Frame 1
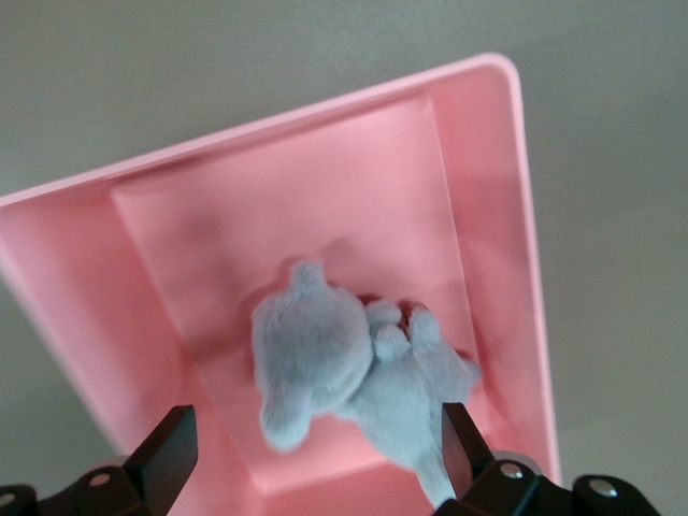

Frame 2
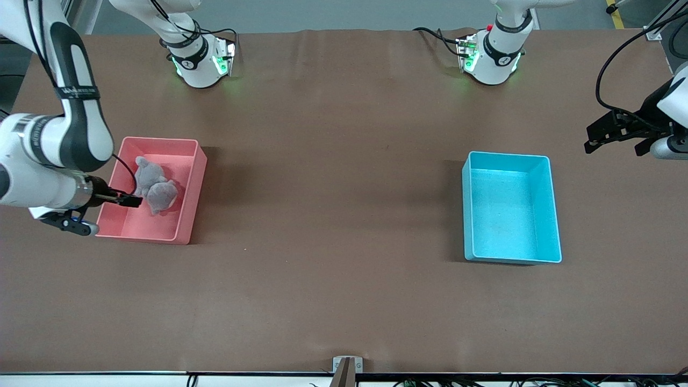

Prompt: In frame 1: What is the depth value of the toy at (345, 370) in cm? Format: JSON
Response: {"estimate_cm": 26.1}

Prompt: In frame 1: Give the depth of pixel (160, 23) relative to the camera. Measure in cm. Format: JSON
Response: {"estimate_cm": 23.6}

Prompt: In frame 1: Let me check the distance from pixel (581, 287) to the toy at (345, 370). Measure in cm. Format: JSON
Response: {"estimate_cm": 20.0}

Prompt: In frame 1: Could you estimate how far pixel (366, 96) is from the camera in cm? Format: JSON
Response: {"estimate_cm": 17.7}

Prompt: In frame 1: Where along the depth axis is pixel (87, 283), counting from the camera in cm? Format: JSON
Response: {"estimate_cm": 23.4}

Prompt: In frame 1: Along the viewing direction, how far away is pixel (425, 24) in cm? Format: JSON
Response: {"estimate_cm": 24.8}

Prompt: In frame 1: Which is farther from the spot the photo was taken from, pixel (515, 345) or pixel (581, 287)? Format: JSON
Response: {"estimate": "pixel (581, 287)"}

